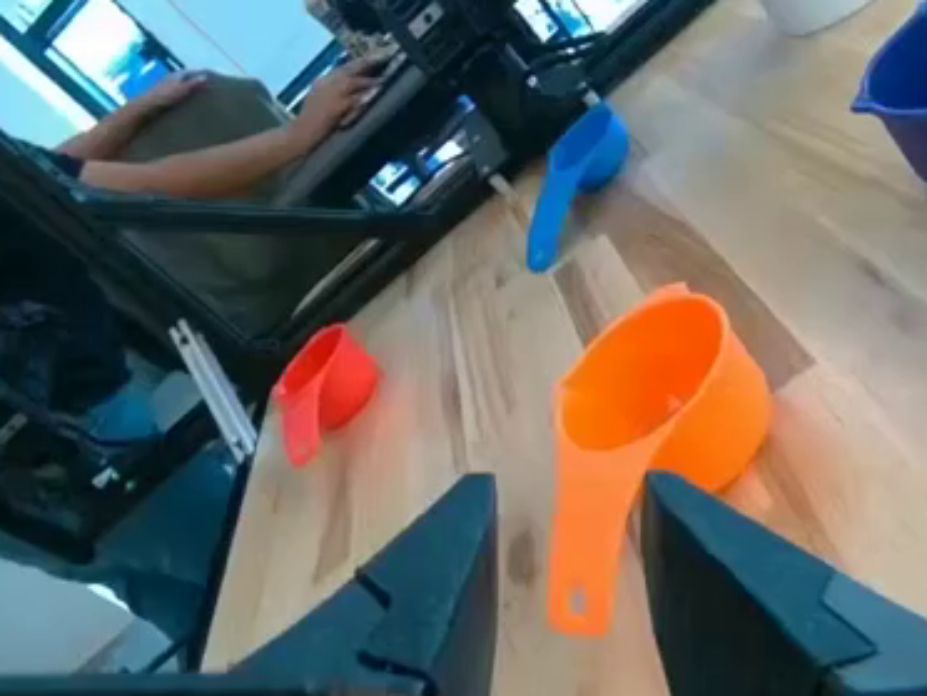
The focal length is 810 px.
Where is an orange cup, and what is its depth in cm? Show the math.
Pixel: (327, 380)
Edge pixels: (282, 427), (363, 346)
Size in the image = √((363 - 282)² + (427 - 346)²) = 115 px
Physical size ≈ 8.7 cm
Distance from the camera = focal length × physical size / size in the image = 810 × 8.7 / 115 = 61.3 cm
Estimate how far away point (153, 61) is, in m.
3.256
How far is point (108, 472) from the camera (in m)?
0.888
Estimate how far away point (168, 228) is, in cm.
72.6
